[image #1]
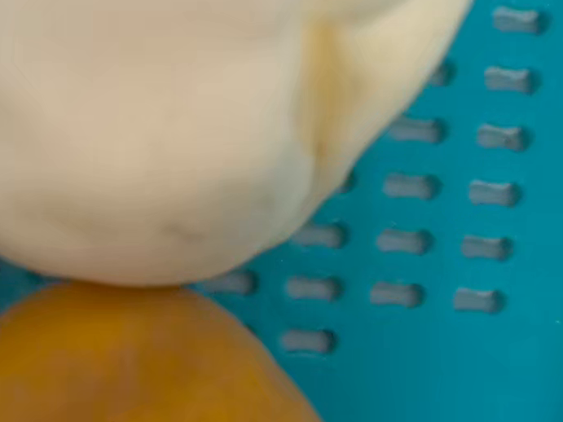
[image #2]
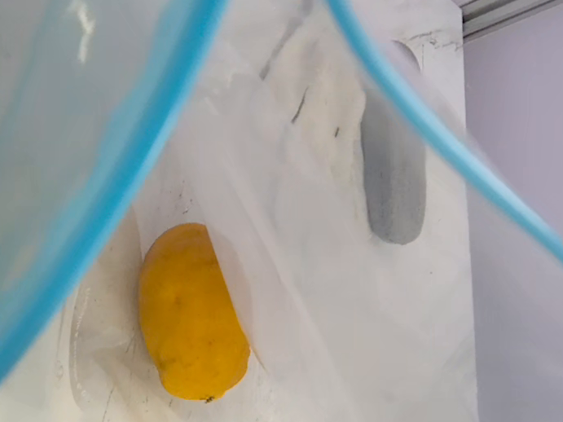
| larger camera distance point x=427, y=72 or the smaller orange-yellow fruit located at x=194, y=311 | Point x=427, y=72. |
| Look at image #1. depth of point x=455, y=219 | 10.5cm. |
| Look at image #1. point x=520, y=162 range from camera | 10.8cm. |
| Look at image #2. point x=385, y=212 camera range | 49.4cm. |
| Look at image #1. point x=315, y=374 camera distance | 9.9cm. |
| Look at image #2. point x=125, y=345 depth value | 28.1cm. |
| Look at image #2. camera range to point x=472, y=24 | 77.3cm. |
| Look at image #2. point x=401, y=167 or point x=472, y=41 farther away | Point x=472, y=41. |
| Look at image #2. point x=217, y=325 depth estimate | 26.2cm. |
